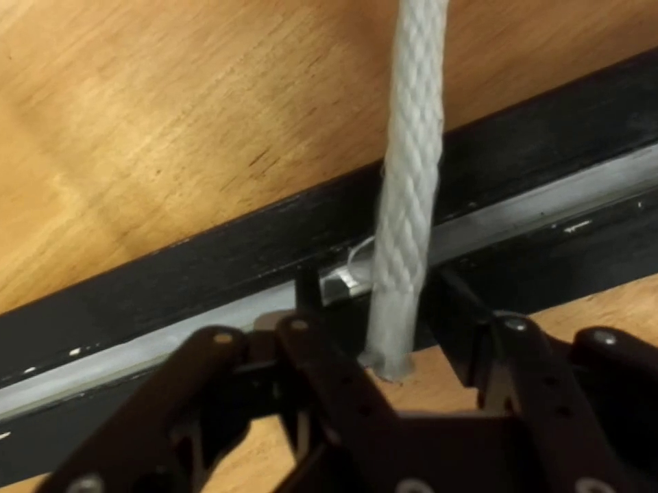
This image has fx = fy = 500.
<question>Does point (655, 194) or point (231, 468) sit farther from the camera?
[1] point (655, 194)
[2] point (231, 468)</question>
<answer>[2] point (231, 468)</answer>
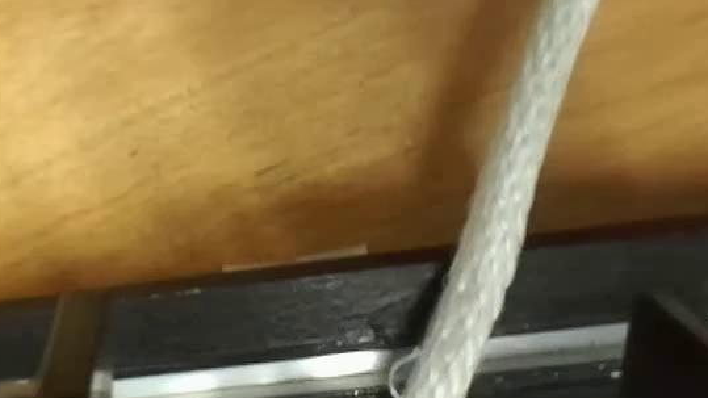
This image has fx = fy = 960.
<question>Does point (497, 350) or point (70, 357) sit farther from the camera?
[1] point (70, 357)
[2] point (497, 350)</question>
<answer>[2] point (497, 350)</answer>
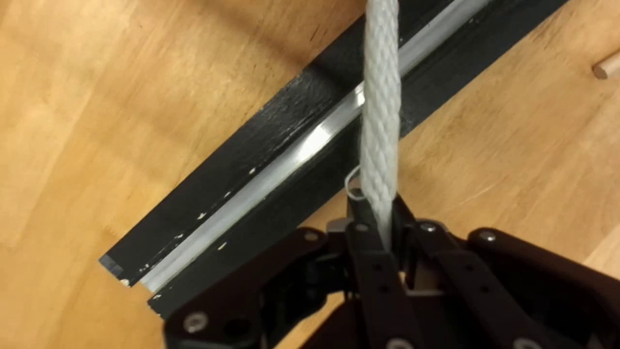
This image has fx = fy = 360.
<question>Does point (251, 104) or point (372, 102) sit farther from the camera?
[1] point (251, 104)
[2] point (372, 102)</question>
<answer>[1] point (251, 104)</answer>
